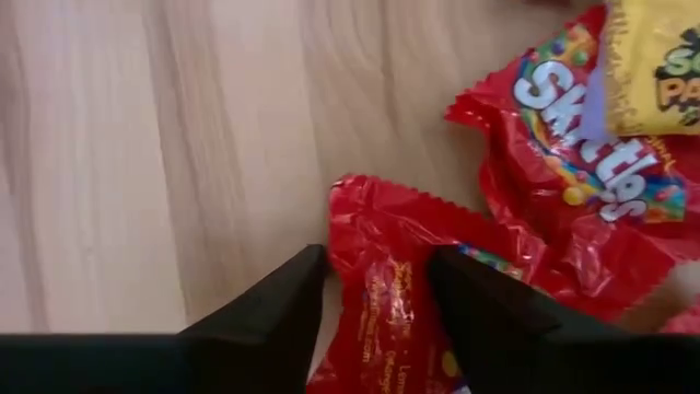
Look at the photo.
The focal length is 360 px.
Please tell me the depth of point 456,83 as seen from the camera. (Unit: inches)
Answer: approximately 3.5 in
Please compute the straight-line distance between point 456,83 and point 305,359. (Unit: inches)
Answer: approximately 3.0 in
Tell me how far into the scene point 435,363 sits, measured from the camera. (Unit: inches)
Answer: approximately 3.4 in
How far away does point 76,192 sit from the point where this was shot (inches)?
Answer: approximately 3.6 in
